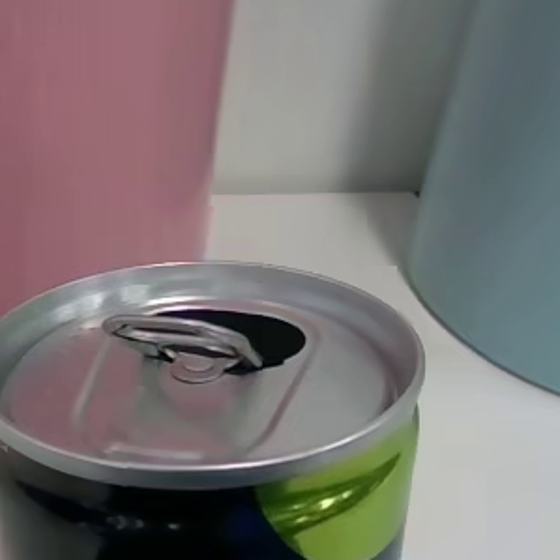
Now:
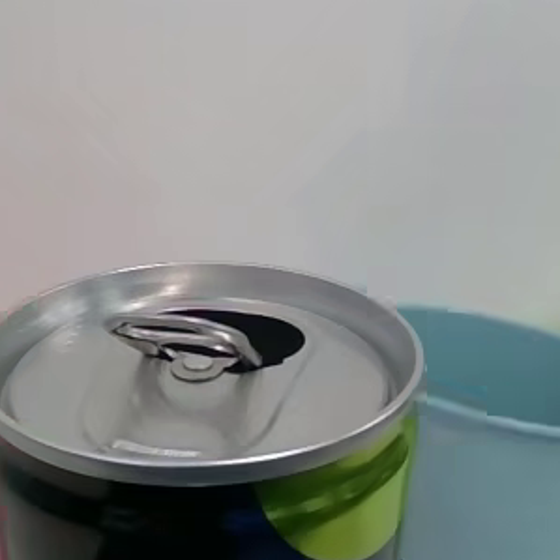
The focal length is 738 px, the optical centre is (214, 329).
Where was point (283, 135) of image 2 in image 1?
out of view
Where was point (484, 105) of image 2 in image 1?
out of view
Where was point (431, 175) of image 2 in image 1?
out of view
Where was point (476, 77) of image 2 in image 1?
out of view
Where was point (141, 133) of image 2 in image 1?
out of view
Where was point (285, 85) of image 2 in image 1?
out of view
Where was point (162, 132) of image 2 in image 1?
out of view
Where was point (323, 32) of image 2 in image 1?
out of view
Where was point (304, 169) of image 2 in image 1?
out of view
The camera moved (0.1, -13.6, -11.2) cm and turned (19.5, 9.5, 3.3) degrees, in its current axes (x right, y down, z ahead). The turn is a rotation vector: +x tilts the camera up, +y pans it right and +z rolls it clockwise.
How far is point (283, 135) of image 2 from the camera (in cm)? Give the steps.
Match in image 1: out of view, so can't triangulate
Depth by eye: about 38.1 cm
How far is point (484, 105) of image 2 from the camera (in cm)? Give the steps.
Match in image 1: out of view, so can't triangulate
Depth by eye: about 42.1 cm
